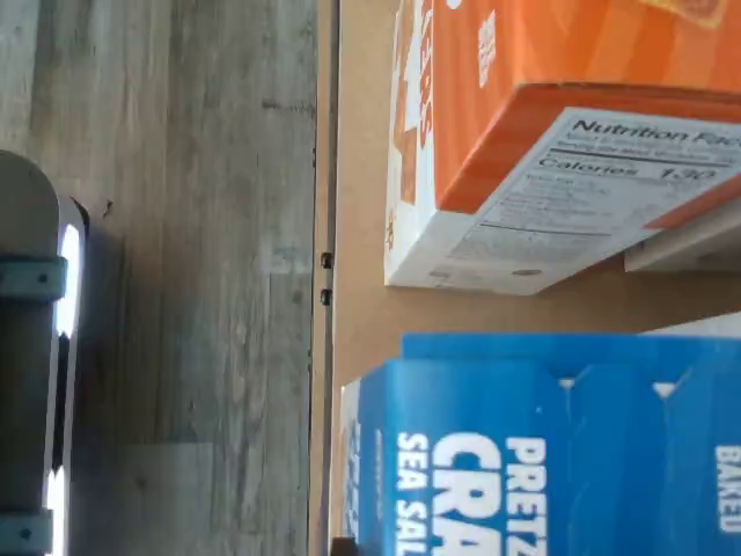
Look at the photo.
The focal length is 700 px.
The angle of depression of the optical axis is 78°.
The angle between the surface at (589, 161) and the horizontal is 90°.
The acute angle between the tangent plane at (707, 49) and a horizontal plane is 2°.
